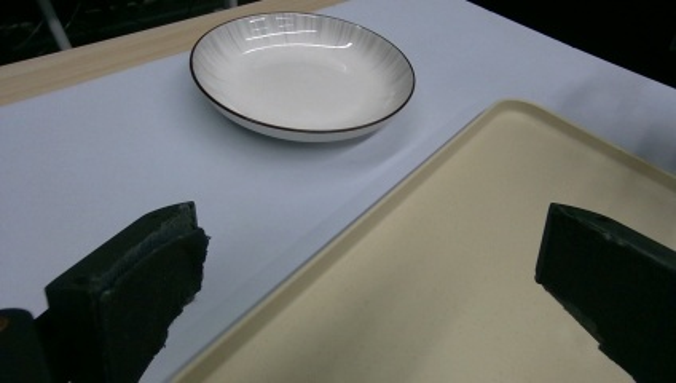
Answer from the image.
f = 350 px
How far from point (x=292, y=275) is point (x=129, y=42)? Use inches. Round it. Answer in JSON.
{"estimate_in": 14}
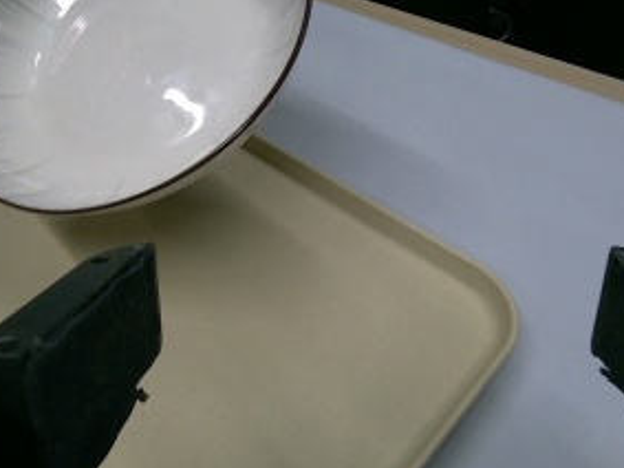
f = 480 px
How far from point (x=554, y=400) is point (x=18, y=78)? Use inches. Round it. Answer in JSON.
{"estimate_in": 12}
